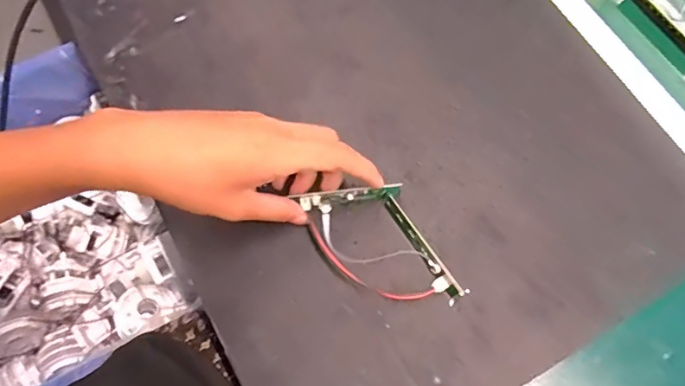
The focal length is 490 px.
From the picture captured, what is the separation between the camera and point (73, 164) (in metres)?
0.27

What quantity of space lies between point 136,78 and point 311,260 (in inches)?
8.54

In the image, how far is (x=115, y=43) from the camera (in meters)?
0.42

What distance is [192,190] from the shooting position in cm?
29.6

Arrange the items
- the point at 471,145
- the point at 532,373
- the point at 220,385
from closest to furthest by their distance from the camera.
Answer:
the point at 532,373, the point at 471,145, the point at 220,385

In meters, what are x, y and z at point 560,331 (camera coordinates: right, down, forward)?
(0.148, 0.093, 0.333)

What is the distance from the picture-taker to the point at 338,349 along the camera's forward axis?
34.1 centimetres

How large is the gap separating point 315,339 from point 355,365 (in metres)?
0.03

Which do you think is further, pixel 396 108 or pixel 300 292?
pixel 396 108

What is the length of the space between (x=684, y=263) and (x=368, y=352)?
22.6 cm

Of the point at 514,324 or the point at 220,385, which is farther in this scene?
the point at 220,385

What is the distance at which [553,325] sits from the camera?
33.4cm

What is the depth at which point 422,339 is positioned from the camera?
1.106 feet

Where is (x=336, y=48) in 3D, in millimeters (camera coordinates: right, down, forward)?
(-5, -119, 406)

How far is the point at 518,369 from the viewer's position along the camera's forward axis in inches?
12.89

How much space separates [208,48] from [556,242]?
31.7 centimetres

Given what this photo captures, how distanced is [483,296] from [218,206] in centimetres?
19.0

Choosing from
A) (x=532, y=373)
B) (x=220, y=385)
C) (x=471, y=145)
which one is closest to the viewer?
(x=532, y=373)

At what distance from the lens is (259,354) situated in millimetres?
342

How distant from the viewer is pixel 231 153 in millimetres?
292

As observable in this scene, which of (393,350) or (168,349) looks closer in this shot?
(393,350)

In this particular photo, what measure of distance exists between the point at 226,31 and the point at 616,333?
0.38m

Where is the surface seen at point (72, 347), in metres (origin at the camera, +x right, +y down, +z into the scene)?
(-0.344, 0.196, 0.626)
